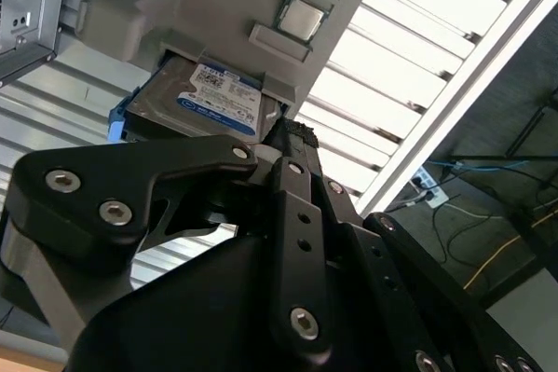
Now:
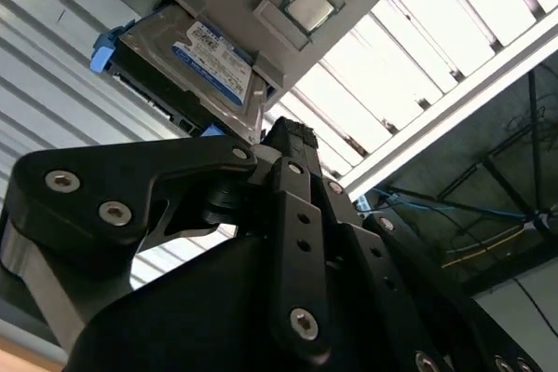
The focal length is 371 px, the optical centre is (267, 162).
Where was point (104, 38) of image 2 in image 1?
[114, 113]
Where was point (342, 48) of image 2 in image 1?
[345, 46]
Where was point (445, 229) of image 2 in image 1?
[525, 186]
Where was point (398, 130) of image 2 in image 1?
[426, 109]
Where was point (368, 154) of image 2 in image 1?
[402, 139]
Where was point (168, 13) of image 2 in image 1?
[170, 67]
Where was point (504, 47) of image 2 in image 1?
out of view
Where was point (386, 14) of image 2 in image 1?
[378, 1]
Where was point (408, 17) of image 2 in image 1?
out of view
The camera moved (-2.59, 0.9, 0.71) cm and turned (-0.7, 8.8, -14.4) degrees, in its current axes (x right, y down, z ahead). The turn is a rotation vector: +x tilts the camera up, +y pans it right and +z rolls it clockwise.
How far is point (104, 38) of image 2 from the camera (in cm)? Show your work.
In image 1: (114, 113)
Lens distortion: small
With the camera's turn undone = (114, 113) rotated by (0.7, -8.8, 14.4) degrees = (62, 57)
Shift in x = 62 - 104 = -42 px
Pixels from centre = 62 - 267 = -205 px
Depth = (focal length × move right - pixels from centre × move ahead) / shift = (371 × (-2.59) - (-205) × 0.71) / (-42) = (-960.89 - (-145.55)) / (-42) = -815.34 / (-42) = 19.4 cm
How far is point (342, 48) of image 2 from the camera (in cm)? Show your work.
In image 1: (345, 46)
Lens distortion: small
With the camera's turn undone = (345, 46) rotated by (0.7, -8.8, 14.4) degrees = (314, 60)
Shift in x = 314 - 342 = -28 px
Pixels from centre = 314 - 267 = 47 px
Depth = (focal length × move right - pixels from centre × move ahead) / shift = (371 × (-2.59) - 47 × 0.71) / (-28) = (-960.89 - 33.37) / (-28) = -994.26 / (-28) = 35.5 cm
